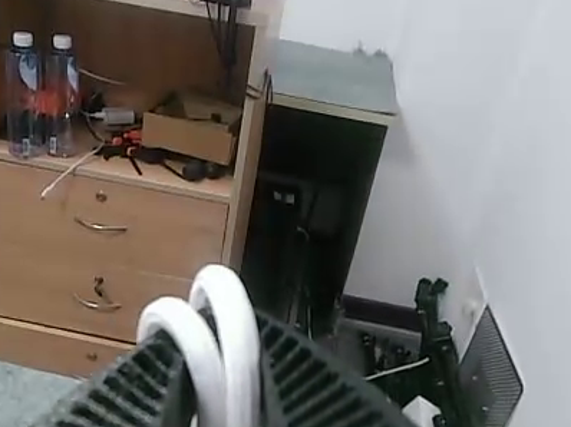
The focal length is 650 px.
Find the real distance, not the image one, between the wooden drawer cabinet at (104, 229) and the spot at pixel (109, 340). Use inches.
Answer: Around 11.1 inches.
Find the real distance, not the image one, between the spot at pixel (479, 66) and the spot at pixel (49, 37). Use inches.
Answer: Around 38.3 inches.
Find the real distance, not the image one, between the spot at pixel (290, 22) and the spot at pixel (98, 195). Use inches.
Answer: Around 26.4 inches.
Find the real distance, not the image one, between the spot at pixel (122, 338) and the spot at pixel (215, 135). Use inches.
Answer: Around 20.3 inches.
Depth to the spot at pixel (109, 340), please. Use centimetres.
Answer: Around 144.6 centimetres.
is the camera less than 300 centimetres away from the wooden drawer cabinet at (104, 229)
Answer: Yes.
